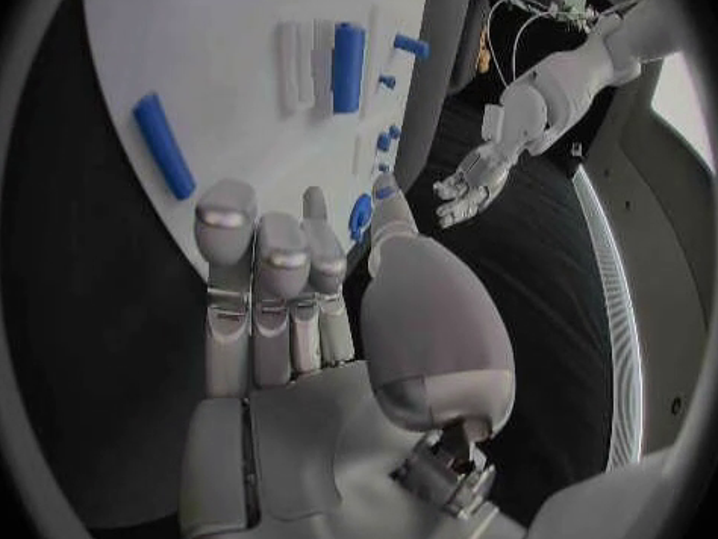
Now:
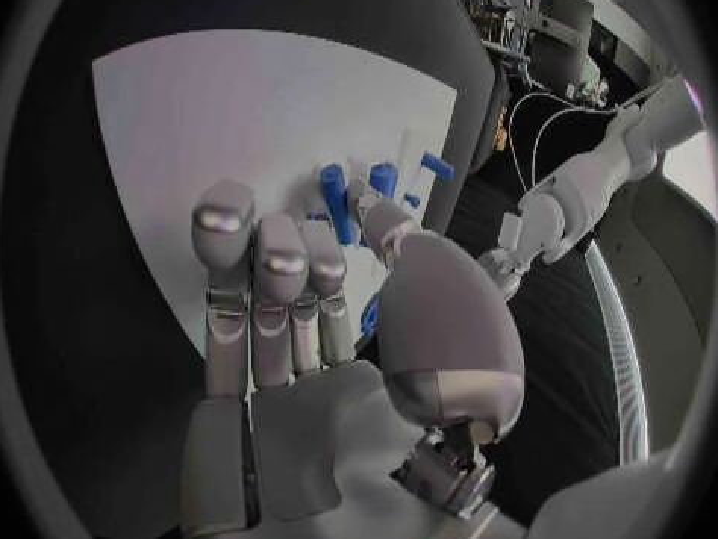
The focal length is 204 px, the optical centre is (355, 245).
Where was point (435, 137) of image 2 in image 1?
[408, 20]
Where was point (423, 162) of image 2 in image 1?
[396, 44]
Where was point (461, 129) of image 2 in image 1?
[437, 28]
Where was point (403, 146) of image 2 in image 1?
[374, 21]
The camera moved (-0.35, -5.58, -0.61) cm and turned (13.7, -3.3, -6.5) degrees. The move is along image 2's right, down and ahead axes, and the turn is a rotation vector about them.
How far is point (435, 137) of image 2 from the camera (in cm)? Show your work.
Match in image 1: (408, 20)
Lens distortion: too large to triangulate
Estimated depth ≈ 27.7 cm
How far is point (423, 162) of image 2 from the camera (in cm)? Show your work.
Match in image 1: (396, 44)
Lens distortion: too large to triangulate
Estimated depth ≈ 25.8 cm
